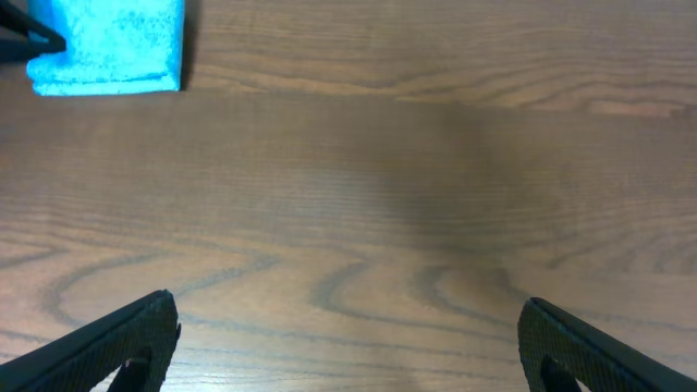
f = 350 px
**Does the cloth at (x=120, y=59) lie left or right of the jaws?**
Left.

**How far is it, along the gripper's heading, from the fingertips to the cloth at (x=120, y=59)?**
30.8 cm.

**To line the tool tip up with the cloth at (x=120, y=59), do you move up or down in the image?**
Up.

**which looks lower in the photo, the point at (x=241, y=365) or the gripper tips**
The point at (x=241, y=365).

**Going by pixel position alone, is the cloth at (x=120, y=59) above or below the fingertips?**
Above.

